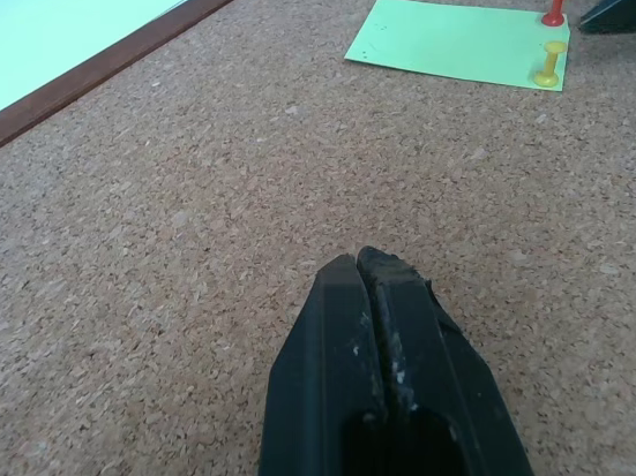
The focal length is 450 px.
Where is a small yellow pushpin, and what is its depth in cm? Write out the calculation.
Position in the image: (546, 77)
Edges: (543, 87), (558, 42)
Size in pixels = sqrt((558 - 543)^2 + (87 - 42)^2) = 47 px
Actual size: about 1.5 cm
Distance = focal length * actual size / size in pixels = 450 * 1.5 / 47 = 14.4 cm
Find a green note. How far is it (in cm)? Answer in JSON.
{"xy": [492, 45], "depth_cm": 16.5}
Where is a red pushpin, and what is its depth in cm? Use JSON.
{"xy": [554, 19], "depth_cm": 16.8}
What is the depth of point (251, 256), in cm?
11.5
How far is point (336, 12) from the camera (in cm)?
19.5
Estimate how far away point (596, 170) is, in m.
0.122
